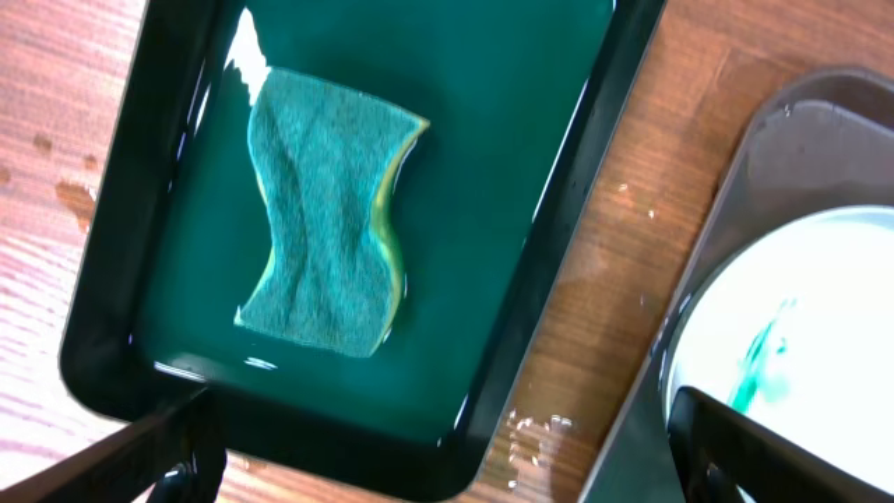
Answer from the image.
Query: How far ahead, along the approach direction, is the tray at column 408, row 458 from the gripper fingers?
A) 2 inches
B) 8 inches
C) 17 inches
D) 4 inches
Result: D
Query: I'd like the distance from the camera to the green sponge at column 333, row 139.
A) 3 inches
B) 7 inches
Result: B
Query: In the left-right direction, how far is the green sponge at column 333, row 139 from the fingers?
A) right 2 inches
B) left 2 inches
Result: B
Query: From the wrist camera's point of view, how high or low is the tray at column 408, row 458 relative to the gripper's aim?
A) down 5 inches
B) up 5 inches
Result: A
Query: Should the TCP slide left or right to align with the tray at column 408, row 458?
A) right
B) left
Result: B
